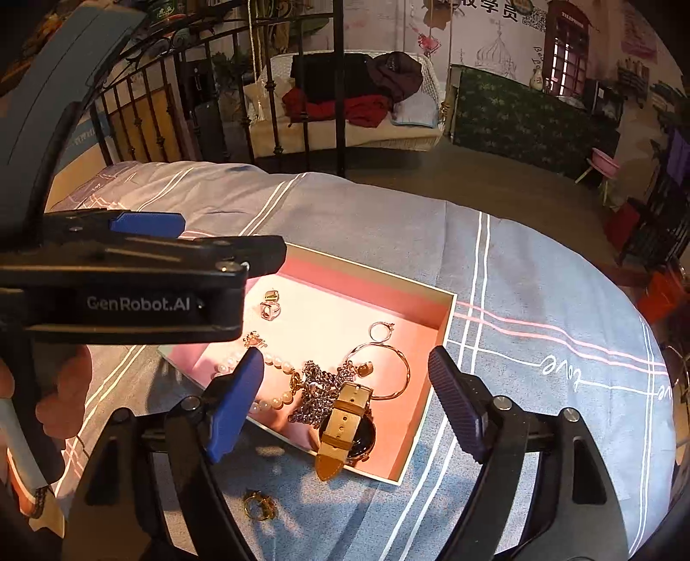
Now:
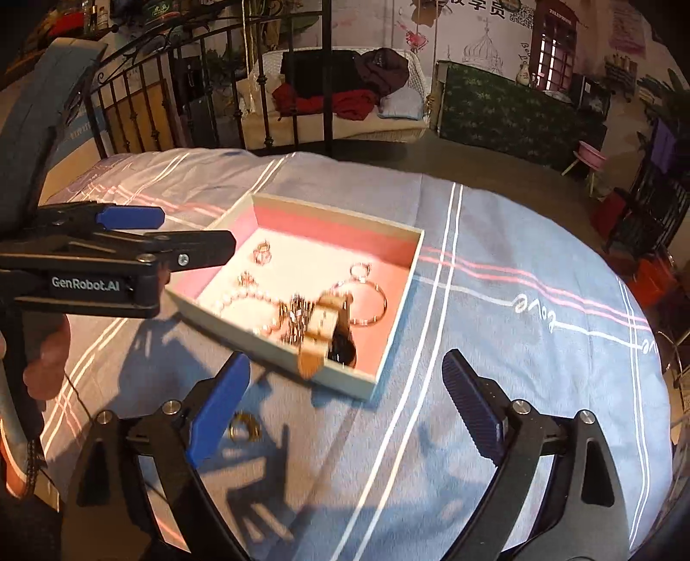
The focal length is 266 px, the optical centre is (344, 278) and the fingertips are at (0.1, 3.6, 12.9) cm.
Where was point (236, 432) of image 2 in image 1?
[250, 509]
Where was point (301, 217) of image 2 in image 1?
[315, 266]
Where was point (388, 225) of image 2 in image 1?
[416, 284]
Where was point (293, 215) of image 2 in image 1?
[307, 262]
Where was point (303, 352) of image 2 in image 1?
[322, 457]
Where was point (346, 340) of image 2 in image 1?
[366, 421]
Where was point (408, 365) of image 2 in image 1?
[429, 443]
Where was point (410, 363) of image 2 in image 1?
[432, 441]
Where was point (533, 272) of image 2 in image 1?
[562, 324]
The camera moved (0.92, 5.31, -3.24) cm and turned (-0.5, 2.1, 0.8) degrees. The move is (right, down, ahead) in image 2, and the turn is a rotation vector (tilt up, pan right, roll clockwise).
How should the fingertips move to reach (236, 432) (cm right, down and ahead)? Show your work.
Match in image 1: (250, 509)
Lens distortion: too large to triangulate
Depth ≈ 15.9 cm
Right of the camera ≈ -7.9 cm
Down from the camera ≈ 11.2 cm
Offset = (right, down, depth) - fingertips = (-7.9, 11.2, 15.9) - (0.1, 3.6, 12.9) = (-8.0, 7.6, 3.0) cm
Is that point where the fingertips would close? no
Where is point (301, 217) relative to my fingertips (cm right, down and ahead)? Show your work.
Match in image 1: (315, 266)
Lens distortion: small
With the camera's turn undone = (315, 266) rotated by (0.5, -2.1, -0.8) degrees = (305, 264)
Shift in y = 264 - 217 = 47 px
Pixels from centre = 264 - 278 = -14 px
Depth = (focal length · move down - pixels from centre · move ahead) / shift = (266 · 5.31 - (-14) · (-3.24)) / 47 = (1412.46 - 45.36) / 47 = 1367.1 / 47 = 29.1 cm
Right of the camera ≈ -4.7 cm
Down from the camera ≈ -6.9 cm
Offset = (right, down, depth) - fingertips = (-4.7, -6.9, 29.1) - (0.1, 3.6, 12.9) = (-4.8, -10.5, 16.2) cm
Is that point where the fingertips would close? no
